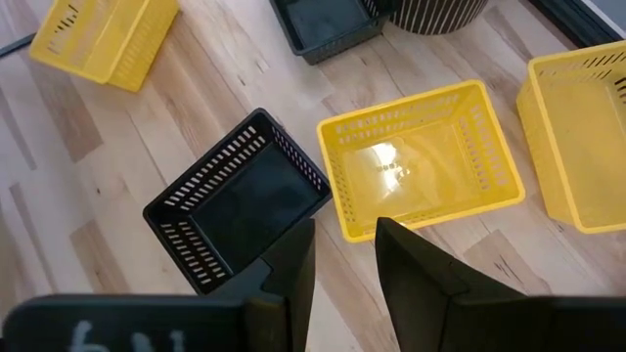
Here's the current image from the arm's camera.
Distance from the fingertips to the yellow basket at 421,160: 0.24 metres.
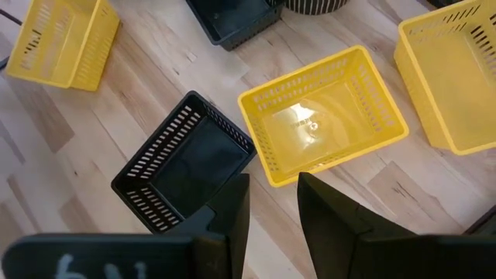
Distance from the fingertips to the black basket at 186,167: 0.26 metres.
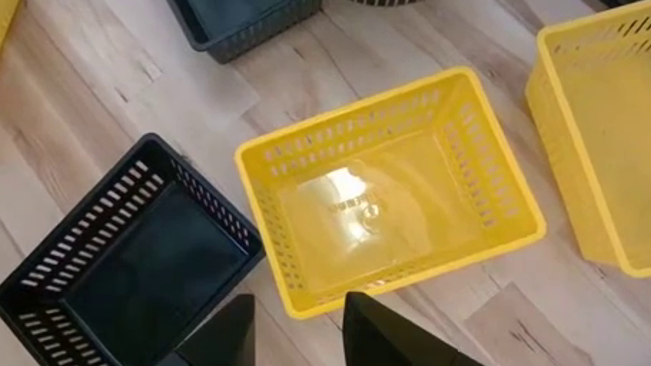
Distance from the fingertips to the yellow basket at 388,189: 0.24 metres.
